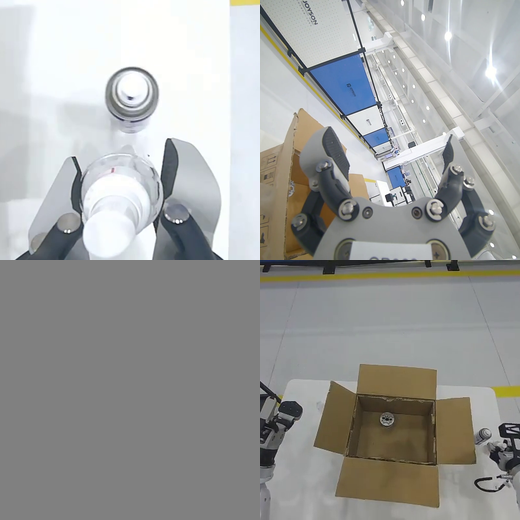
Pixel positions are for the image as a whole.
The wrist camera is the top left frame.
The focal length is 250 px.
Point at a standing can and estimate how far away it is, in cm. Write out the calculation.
Location: (131, 95)
Opposite edges: (105, 100), (158, 100)
Apparent size = 158 - 105 = 53 px
Real size ≈ 4.1 cm
Depth = focal length × real size / apparent size = 250 × 4.1 / 53 = 19.3 cm
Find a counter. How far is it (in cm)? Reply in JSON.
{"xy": [39, 46], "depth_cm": 29.0}
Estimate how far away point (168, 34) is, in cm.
28.6
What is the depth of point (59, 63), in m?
0.289
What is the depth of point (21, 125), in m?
0.289
